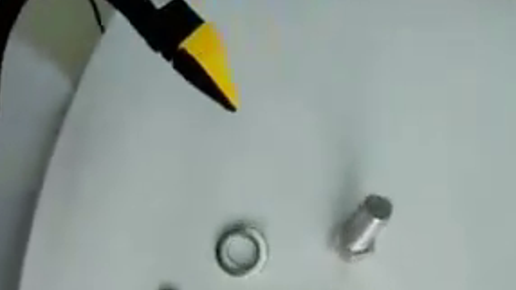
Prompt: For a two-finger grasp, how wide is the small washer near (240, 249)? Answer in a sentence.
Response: To grasp the small washer near (240, 249), the gripper must open about 1.4 inches.

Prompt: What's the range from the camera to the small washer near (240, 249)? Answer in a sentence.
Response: Along the camera's viewing axis, the small washer near (240, 249) is 10.1 inches out.

